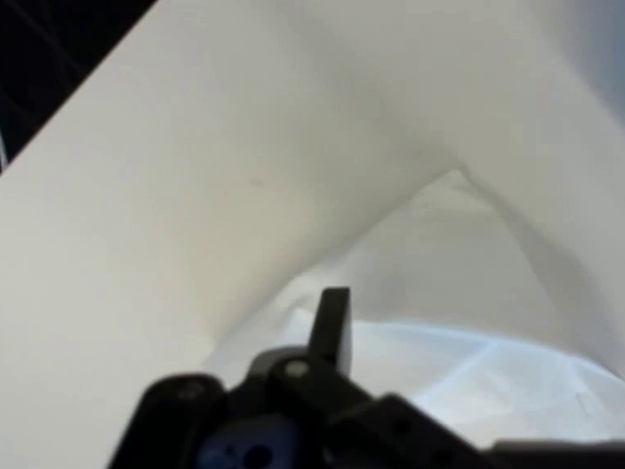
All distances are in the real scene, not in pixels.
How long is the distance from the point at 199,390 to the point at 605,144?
0.168 metres

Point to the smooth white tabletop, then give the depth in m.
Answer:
(108, 290), 0.221 m

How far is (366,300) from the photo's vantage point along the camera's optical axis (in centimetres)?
21.5

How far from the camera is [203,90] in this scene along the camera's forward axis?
211 mm

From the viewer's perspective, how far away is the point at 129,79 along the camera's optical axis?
0.695ft

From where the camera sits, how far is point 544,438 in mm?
219

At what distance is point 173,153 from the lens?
21.4cm

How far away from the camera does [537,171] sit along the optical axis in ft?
0.679

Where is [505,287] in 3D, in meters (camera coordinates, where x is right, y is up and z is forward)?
(0.071, -0.020, 0.212)

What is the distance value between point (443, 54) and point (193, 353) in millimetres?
138

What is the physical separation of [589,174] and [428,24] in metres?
0.079

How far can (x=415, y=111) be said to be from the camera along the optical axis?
0.207m

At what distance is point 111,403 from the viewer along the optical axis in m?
0.226

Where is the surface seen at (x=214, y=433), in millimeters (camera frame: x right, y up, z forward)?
(-16, -33, 103)

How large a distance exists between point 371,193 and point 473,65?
57 millimetres
